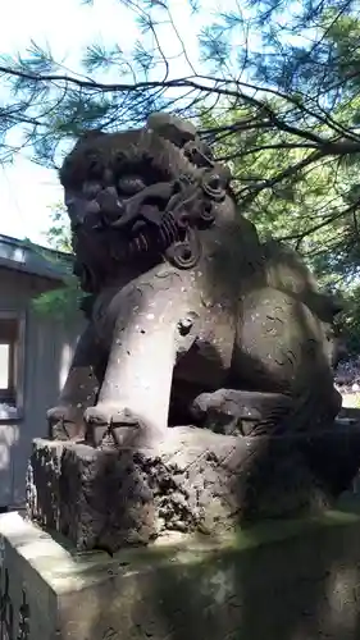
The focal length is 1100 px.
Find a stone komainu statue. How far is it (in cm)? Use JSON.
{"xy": [185, 301], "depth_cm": 271.4}
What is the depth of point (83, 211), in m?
2.749
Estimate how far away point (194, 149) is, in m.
2.813
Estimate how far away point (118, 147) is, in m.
2.738
